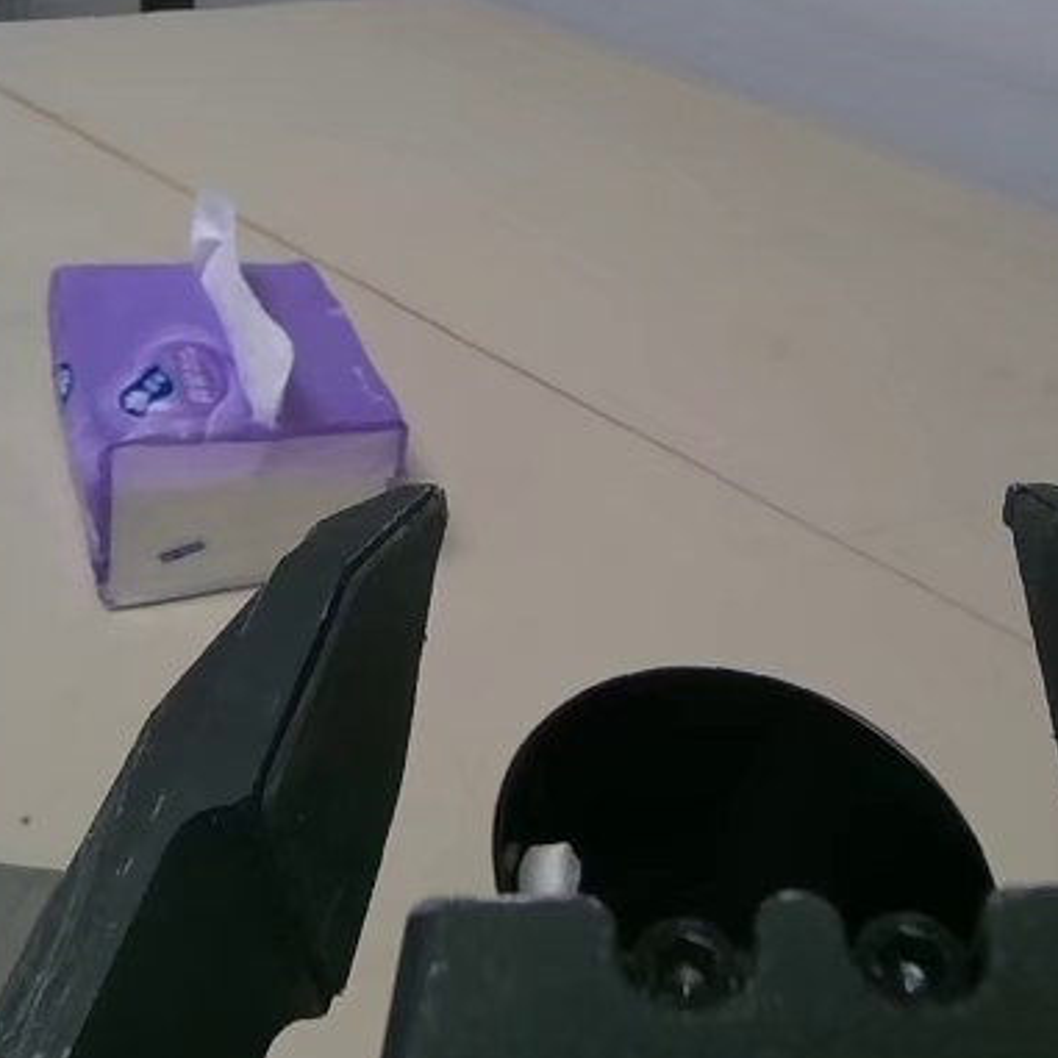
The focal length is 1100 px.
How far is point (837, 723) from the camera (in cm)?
20.7
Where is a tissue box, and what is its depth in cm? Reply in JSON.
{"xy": [198, 495], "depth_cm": 33.8}
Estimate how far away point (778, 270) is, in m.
0.726
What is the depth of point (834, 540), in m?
0.471
